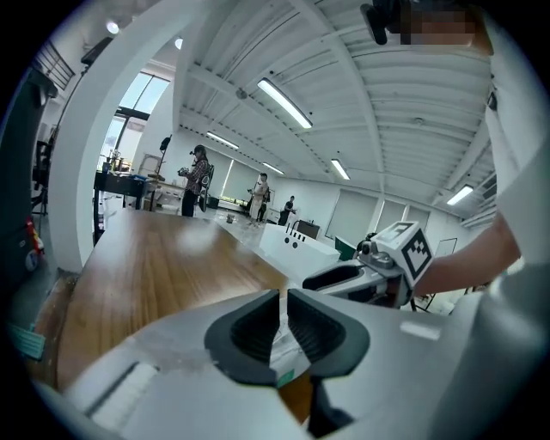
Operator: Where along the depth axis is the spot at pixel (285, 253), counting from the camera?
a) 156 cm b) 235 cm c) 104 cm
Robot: b
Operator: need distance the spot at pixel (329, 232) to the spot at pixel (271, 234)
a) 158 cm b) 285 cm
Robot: b
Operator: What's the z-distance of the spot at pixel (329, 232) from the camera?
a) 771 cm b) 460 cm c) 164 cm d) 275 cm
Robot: b
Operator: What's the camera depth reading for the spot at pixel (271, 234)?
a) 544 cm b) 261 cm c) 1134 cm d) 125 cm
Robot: b
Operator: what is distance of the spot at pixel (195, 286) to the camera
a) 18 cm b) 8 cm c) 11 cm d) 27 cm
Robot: d
